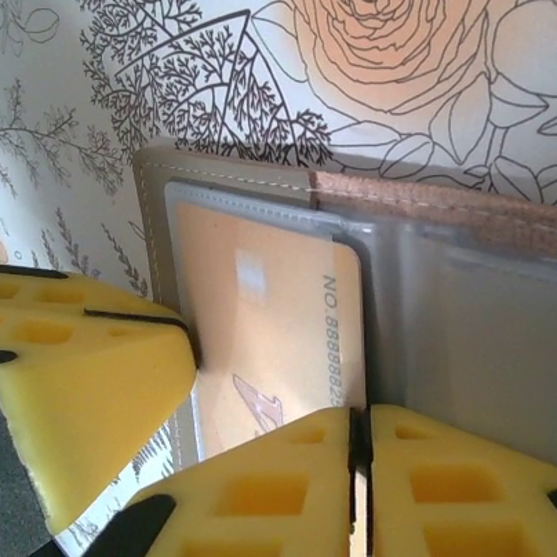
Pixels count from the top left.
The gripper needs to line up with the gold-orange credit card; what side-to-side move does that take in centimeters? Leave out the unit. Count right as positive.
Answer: -1.7
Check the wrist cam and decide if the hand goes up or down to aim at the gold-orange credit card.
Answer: up
